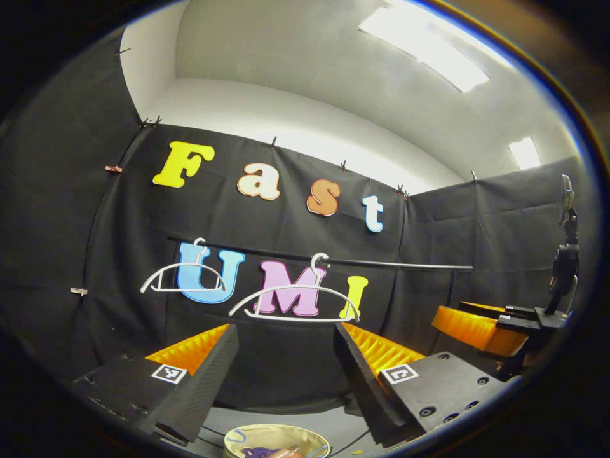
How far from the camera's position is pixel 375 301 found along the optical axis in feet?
3.79

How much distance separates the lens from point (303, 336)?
893mm

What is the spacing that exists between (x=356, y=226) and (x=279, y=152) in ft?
2.32

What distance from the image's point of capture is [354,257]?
1.17 m

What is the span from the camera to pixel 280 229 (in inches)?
41.50

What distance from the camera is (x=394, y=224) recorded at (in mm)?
1318

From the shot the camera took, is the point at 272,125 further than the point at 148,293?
Yes

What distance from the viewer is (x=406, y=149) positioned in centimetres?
204.7

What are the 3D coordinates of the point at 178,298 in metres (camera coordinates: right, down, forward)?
(-0.587, 0.368, 0.766)

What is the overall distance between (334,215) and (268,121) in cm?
116.1

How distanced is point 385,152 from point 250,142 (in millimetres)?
1461

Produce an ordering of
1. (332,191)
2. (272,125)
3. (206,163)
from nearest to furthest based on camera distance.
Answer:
(206,163)
(332,191)
(272,125)

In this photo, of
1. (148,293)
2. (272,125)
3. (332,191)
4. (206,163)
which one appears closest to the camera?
(148,293)

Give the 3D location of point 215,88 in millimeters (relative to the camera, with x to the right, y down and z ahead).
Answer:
(-844, -1621, 1419)

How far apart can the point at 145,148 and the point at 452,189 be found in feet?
6.38

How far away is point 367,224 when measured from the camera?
1.24 m

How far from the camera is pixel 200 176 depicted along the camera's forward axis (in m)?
0.94

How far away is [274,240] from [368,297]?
69.4 cm

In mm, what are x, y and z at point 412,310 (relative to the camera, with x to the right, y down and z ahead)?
(690, 571, 1056)

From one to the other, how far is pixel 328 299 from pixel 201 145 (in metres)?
1.22

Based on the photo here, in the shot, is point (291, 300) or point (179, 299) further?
point (291, 300)

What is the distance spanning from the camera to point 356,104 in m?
1.87
